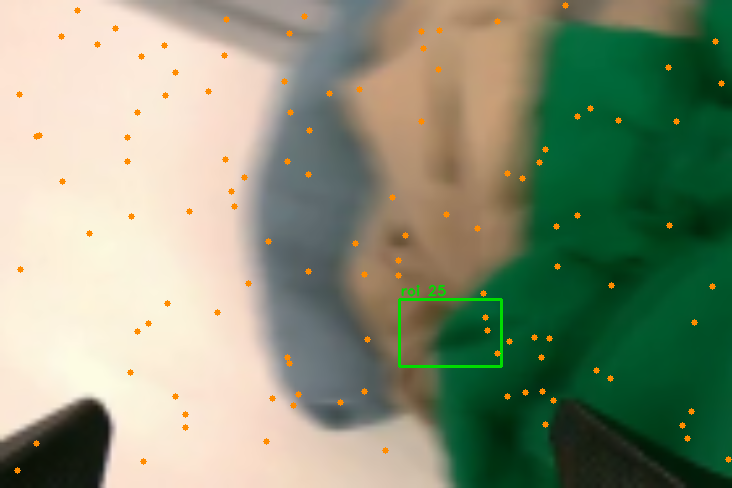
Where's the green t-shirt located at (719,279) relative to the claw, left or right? right
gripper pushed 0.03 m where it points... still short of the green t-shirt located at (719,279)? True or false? true
